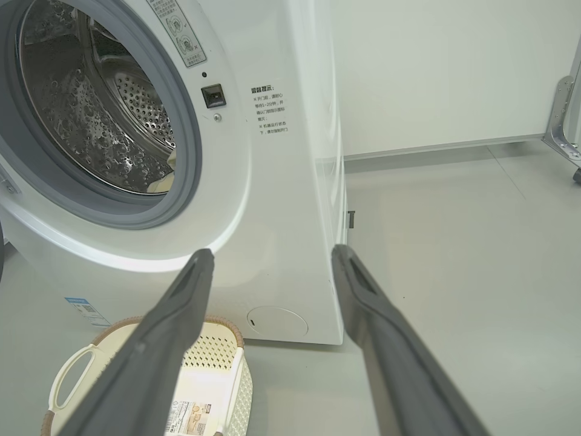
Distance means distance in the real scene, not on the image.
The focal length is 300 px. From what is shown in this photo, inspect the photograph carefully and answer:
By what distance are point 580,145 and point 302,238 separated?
103.4cm

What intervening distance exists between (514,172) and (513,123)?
14.0cm

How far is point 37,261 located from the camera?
1.709 ft

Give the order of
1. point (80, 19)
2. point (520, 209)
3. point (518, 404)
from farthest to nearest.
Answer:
point (520, 209), point (80, 19), point (518, 404)

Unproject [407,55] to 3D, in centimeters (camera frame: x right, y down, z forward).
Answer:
(29.7, -41.4, 76.0)

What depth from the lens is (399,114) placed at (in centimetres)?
85.9

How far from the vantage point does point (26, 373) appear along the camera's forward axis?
62.5cm

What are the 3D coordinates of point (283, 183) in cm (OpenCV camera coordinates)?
(-0.8, -3.8, 33.4)

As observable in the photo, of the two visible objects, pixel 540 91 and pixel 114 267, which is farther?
pixel 540 91

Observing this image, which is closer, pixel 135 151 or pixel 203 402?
pixel 203 402

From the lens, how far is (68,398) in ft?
1.384

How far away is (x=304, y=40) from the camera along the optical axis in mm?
271

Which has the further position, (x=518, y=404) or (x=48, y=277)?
(x=48, y=277)

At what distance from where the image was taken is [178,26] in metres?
0.265

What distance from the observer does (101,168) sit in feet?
1.729

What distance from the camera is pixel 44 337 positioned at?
0.705m

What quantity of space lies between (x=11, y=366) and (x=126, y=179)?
0.574 m

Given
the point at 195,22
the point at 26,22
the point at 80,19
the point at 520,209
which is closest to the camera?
the point at 195,22

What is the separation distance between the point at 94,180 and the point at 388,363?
559 millimetres

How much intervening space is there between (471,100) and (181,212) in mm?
833

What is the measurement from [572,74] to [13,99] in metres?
1.219

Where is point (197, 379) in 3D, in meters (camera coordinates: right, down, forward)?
(-0.174, 0.303, 0.541)

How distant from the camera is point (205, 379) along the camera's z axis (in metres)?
0.536
